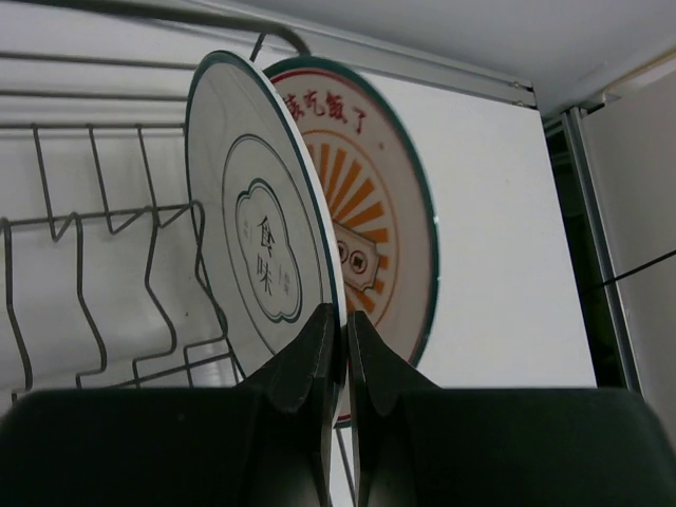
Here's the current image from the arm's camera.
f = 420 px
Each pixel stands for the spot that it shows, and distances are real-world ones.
(1) How far would I have to move to get from the spot at [314, 281] to the spot at [652, 377] in a straight line?
Solution: I get 73.5cm.
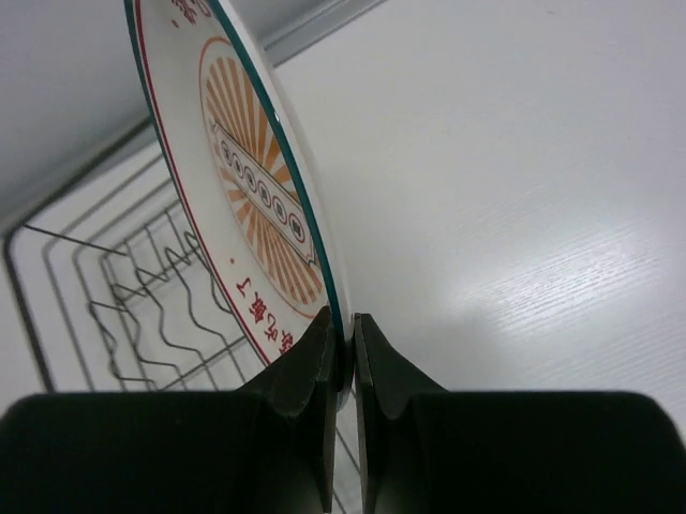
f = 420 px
(2) How far would I have to move to get from the spot at [223, 230] to the spot at [84, 373] in a straight line?
Solution: I get 38.4cm.
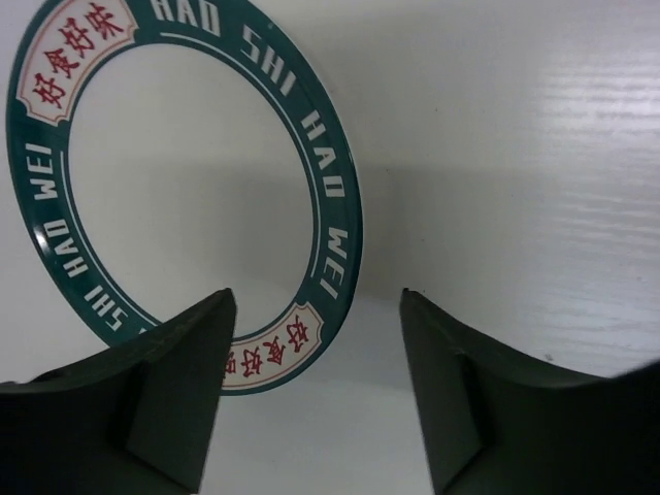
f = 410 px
(3) How far would I have to move to get from the spot at [30, 211] to the spot at [625, 66] in a straight line?
Solution: I get 25.4cm.
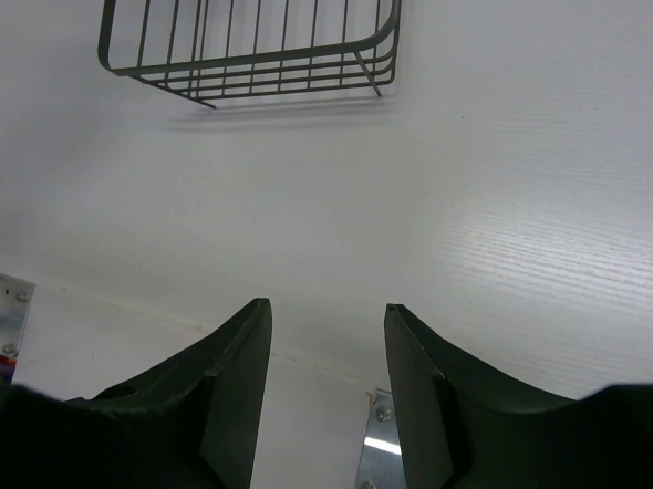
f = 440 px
(4) How far would I have to move to get from the spot at [300, 170] to the spot at [308, 270] in a straight line?
Solution: I get 9.3cm.
